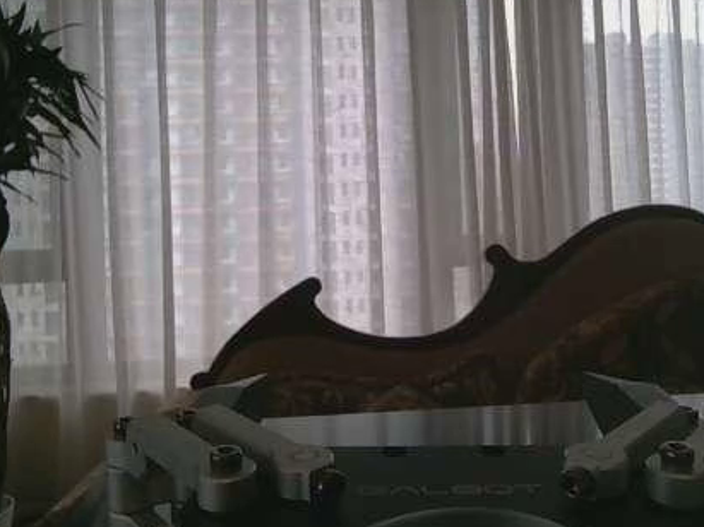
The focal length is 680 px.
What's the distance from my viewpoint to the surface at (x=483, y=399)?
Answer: Maybe 5.7 feet.
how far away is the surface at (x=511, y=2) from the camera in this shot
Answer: 8.4 feet.
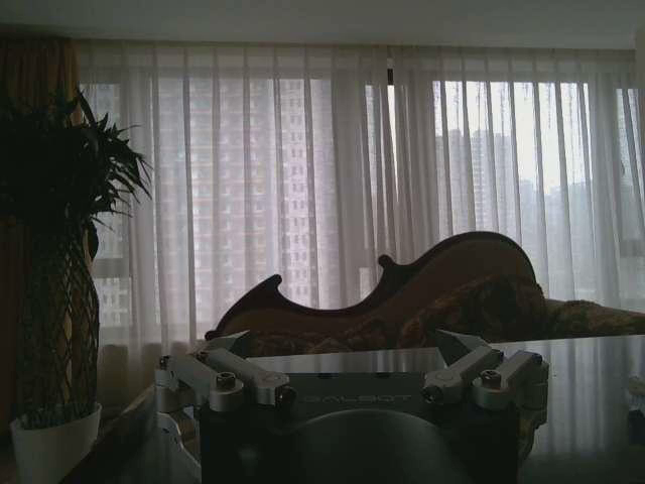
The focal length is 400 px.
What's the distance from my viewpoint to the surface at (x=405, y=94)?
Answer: Maybe 8.7 feet.
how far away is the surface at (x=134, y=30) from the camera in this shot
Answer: 7.3 feet.
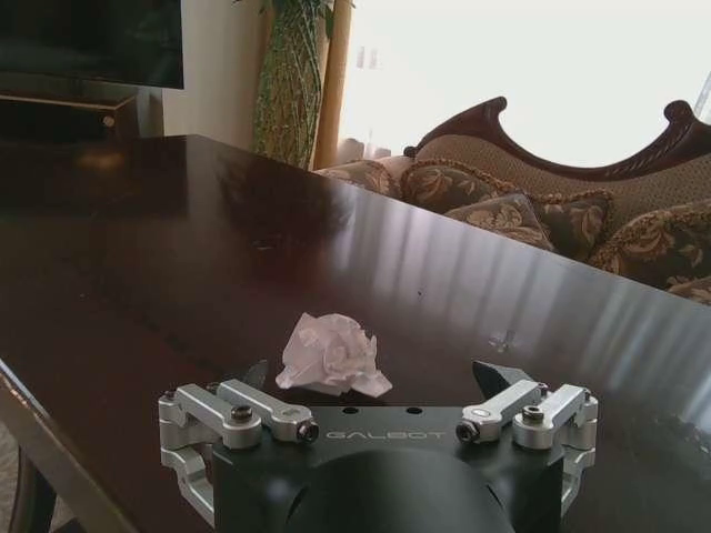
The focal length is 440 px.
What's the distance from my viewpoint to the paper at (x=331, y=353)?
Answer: Maybe 0.8 feet.
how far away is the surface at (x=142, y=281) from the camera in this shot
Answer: 1.0 feet.
